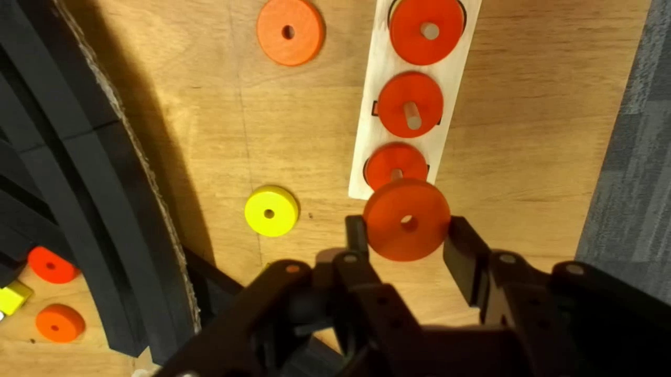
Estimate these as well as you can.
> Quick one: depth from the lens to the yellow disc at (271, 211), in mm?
277
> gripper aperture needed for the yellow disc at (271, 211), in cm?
3.8
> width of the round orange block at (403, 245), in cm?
3.6
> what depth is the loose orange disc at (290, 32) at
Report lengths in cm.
22.5
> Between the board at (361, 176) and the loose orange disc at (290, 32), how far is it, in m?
0.100
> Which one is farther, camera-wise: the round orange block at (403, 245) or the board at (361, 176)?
board
